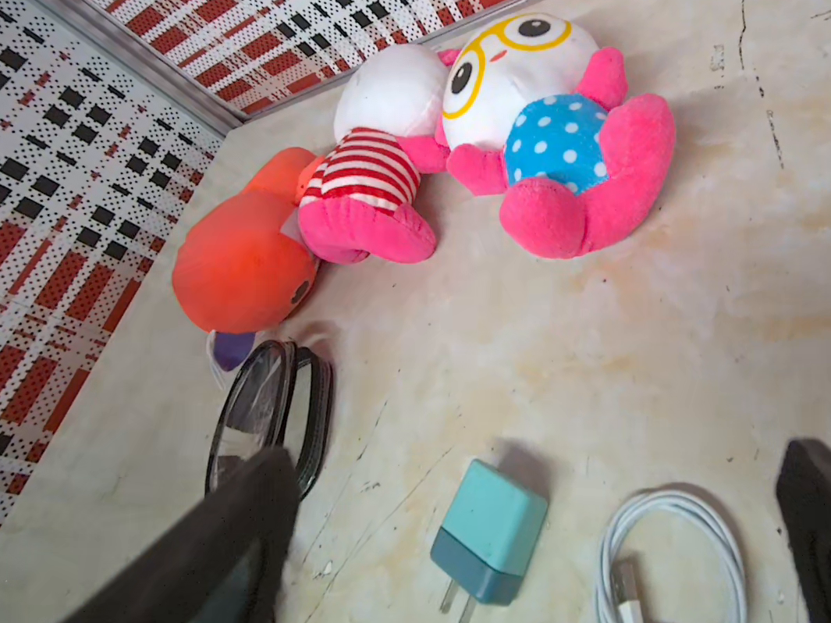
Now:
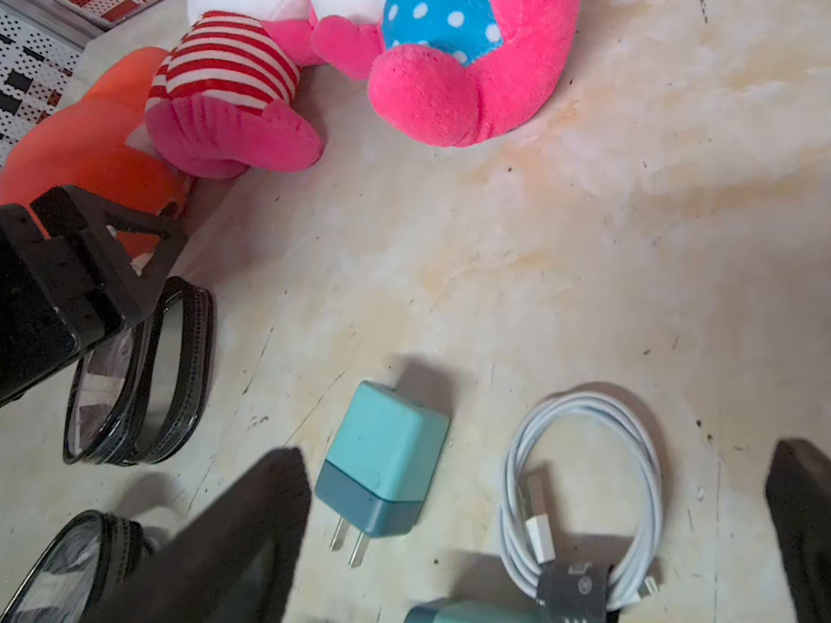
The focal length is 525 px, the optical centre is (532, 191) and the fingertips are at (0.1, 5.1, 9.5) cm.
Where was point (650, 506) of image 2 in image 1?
[735, 604]
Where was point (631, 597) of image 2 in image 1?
out of view
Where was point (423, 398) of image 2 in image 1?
[525, 480]
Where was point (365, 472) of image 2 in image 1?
[477, 542]
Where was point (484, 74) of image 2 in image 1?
[591, 202]
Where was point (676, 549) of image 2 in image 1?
out of view
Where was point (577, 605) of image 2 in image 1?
out of view
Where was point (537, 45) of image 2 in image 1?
[637, 182]
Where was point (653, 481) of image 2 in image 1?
[738, 580]
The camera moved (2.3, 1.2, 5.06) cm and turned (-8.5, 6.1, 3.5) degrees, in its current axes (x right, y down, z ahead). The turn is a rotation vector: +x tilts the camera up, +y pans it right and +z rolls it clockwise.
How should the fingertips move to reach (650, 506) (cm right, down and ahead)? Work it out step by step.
Same point in image 1: (735, 604)
Lens distortion: small, but non-square pixels can throw off triangulation
Depth by eye ≈ 18.0 cm
Right of the camera ≈ 4.1 cm
Down from the camera ≈ 10.1 cm
Offset = (right, down, depth) − fingertips = (4.1, 10.1, 18.0) − (0.1, 5.1, 9.5) = (4.0, 5.0, 8.5) cm
Between the fingers? no
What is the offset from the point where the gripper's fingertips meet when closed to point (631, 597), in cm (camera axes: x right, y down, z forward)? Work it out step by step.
Same point in image 1: out of view, so can't triangulate
Depth by eye ≈ 17.1 cm
Right of the camera ≈ 3.2 cm
Down from the camera ≈ 12.4 cm
Offset = (right, down, depth) − fingertips = (3.2, 12.4, 17.1) − (0.1, 5.1, 9.5) = (3.1, 7.3, 7.6) cm
Between the fingers? no
